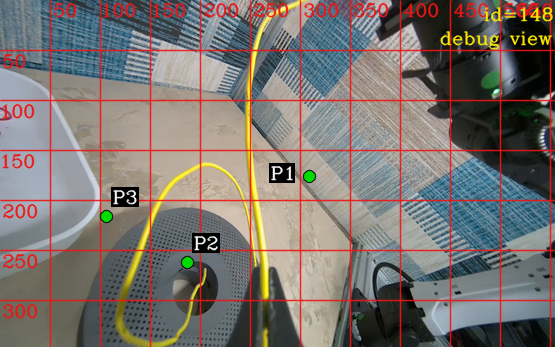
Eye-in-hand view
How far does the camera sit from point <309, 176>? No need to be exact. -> In camera coordinates, point <309, 176> has a depth of 76 centimeters.
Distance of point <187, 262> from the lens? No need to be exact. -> Along the camera's viewing axis, point <187, 262> is 24 centimeters out.
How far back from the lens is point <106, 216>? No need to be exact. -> From where the picture was taken, point <106, 216> is about 28 centimeters away.
